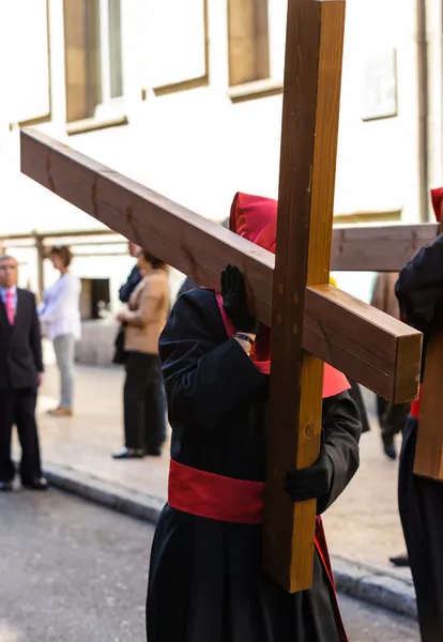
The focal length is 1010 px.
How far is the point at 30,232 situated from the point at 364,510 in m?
10.9

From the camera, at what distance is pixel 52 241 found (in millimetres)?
15867

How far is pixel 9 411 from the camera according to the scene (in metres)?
7.53

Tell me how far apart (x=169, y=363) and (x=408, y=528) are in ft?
4.96

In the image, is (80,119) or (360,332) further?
(80,119)

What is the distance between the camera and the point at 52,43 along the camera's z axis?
50.2 ft

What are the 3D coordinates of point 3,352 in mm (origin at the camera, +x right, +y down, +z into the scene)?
(-1611, 234, 7449)

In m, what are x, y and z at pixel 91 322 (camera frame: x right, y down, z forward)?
(-1.98, 0.02, 15.37)

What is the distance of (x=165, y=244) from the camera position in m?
2.53

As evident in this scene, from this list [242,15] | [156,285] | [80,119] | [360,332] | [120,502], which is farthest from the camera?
[80,119]

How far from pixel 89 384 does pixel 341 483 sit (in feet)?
35.8

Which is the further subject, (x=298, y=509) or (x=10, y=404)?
(x=10, y=404)

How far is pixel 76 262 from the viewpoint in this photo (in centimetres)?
1551

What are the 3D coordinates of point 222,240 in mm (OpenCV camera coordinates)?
(1, -192, 2396)

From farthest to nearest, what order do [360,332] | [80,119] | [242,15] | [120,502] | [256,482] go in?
[80,119] > [242,15] > [120,502] > [256,482] > [360,332]

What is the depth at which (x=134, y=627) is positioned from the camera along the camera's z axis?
4559 millimetres

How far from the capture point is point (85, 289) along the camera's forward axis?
15758 millimetres

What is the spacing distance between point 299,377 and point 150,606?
856 millimetres

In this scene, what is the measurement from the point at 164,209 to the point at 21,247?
14445mm

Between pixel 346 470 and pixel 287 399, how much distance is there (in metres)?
0.34

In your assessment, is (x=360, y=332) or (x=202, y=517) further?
(x=202, y=517)

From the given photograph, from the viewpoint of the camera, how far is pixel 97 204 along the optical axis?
266 centimetres

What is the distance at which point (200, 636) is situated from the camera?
2.52 meters
